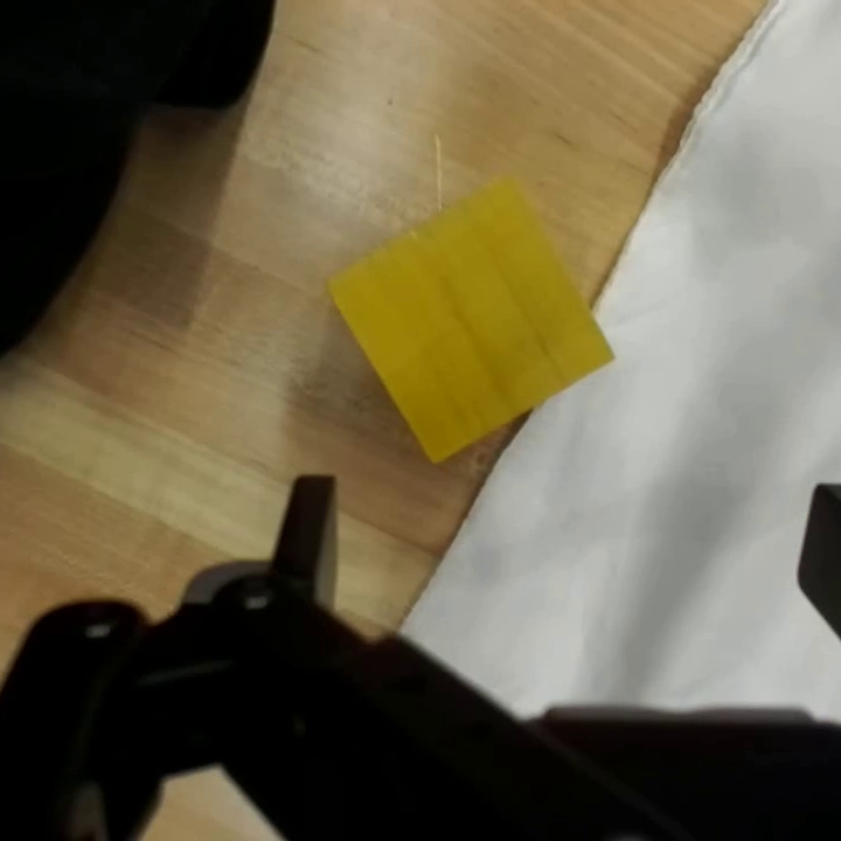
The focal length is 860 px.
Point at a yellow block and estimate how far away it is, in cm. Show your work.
Position in the image: (461, 305)
Edges: (377, 372), (562, 266)
Span in pixels = √((562 - 377)² + (372 - 266)²) = 213 px
Physical span ≈ 4.9 cm
Distance = focal length · physical span / span in pixels = 860 · 4.9 / 213 = 19.8 cm
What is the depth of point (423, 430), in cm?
20.1
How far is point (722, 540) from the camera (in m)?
0.254
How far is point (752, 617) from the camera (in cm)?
25.6
